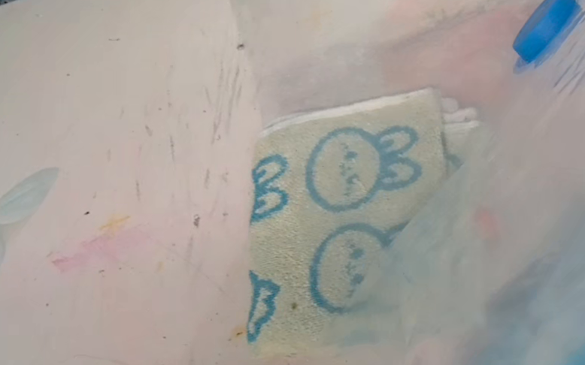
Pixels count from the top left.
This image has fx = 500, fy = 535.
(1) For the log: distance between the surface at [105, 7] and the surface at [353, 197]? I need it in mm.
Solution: ~314mm
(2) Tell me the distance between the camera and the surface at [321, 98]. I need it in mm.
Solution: ~346mm
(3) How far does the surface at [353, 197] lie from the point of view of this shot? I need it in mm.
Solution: ~277mm
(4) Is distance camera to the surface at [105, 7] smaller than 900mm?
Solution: yes
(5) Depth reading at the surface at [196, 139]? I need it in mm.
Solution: ~379mm
